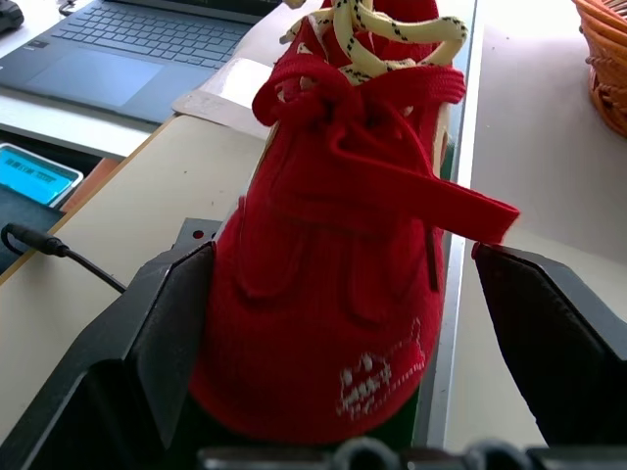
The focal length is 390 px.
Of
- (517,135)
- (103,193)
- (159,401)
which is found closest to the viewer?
(159,401)

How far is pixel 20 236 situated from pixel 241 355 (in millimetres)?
196

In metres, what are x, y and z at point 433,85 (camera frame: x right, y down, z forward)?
(0.029, -0.036, 0.092)

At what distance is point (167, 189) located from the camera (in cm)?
24.9

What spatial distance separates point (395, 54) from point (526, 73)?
0.320 meters

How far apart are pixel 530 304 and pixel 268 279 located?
5.6 cm

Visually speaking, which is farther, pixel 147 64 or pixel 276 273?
pixel 147 64

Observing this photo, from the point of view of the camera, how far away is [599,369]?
0.200ft

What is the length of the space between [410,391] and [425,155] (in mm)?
58

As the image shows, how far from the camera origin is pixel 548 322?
72mm

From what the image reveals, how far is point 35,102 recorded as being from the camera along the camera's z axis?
426 millimetres

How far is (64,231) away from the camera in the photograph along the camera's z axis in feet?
0.735

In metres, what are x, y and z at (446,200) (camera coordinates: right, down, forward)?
(0.030, -0.008, 0.086)

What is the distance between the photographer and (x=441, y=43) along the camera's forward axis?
9.5 centimetres

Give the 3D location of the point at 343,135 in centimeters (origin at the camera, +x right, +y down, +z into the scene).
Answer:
(0.7, -2.4, 9.2)

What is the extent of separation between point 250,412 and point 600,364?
0.069m

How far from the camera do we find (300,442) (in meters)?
0.087

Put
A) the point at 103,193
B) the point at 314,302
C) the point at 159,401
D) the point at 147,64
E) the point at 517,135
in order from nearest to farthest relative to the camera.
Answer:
1. the point at 159,401
2. the point at 314,302
3. the point at 103,193
4. the point at 517,135
5. the point at 147,64

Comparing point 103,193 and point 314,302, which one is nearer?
point 314,302

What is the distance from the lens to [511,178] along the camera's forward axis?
27.7 cm

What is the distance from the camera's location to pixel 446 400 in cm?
12.1

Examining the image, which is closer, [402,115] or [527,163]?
[402,115]

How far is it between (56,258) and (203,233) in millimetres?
97
